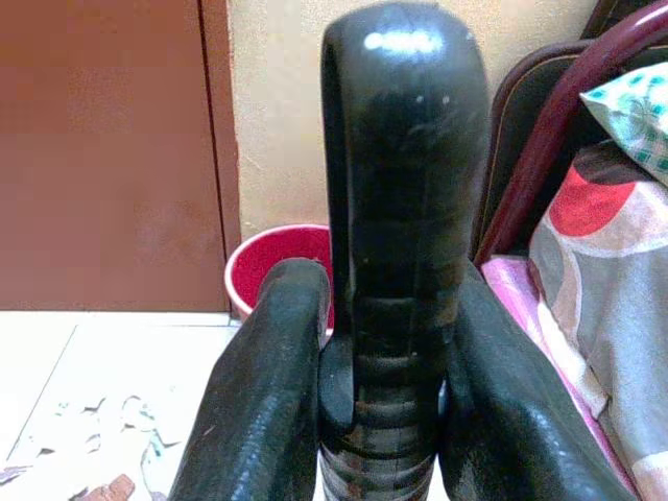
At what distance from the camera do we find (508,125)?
0.632 m

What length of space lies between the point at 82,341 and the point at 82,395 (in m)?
0.133

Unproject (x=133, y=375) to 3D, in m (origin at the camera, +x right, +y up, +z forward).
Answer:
(-0.407, -0.268, 0.834)

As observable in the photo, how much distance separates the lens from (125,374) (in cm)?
83.5

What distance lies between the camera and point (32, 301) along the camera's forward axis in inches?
35.25

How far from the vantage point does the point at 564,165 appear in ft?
1.935

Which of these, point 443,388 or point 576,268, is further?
point 576,268

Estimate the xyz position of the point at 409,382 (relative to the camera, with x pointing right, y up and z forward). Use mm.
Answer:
(11, -21, 62)

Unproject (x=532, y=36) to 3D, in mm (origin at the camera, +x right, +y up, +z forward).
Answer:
(284, 297, 603)

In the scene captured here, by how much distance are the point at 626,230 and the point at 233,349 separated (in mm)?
538

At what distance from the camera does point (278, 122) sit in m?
0.690

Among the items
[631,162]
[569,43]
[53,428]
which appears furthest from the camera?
[53,428]

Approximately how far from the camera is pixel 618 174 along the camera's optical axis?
0.501 m

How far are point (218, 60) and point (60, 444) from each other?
2.263 ft

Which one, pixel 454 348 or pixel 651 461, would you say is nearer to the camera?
pixel 454 348

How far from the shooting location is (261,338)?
6.4 centimetres

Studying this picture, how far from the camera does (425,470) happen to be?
0.245 ft

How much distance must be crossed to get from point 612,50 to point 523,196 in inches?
8.39

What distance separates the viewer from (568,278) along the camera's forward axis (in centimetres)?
55.8

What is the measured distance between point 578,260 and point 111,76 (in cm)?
71.0

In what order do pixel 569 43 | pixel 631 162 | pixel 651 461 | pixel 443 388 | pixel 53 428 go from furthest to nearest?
pixel 53 428, pixel 569 43, pixel 631 162, pixel 651 461, pixel 443 388

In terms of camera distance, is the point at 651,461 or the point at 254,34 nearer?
the point at 651,461

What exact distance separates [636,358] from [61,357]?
974 millimetres
